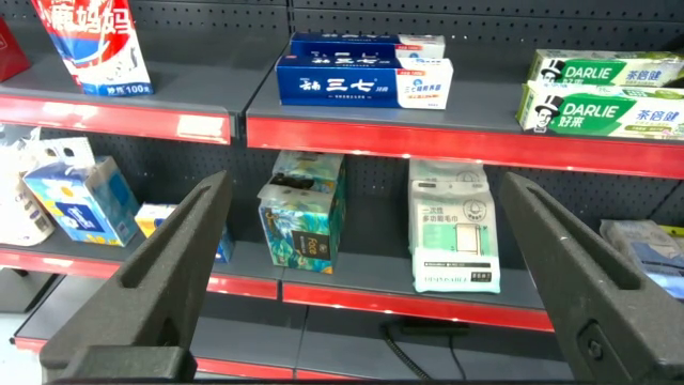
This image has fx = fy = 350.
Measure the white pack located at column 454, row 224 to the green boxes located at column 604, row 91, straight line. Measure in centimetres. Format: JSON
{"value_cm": 37.3}

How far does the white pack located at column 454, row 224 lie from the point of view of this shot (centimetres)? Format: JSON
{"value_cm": 73.3}

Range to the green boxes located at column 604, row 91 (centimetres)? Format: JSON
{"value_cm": 41.7}

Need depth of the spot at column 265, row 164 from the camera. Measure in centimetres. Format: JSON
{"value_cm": 89.1}

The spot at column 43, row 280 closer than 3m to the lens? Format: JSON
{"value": true}

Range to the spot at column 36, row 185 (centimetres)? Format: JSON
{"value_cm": 70.4}

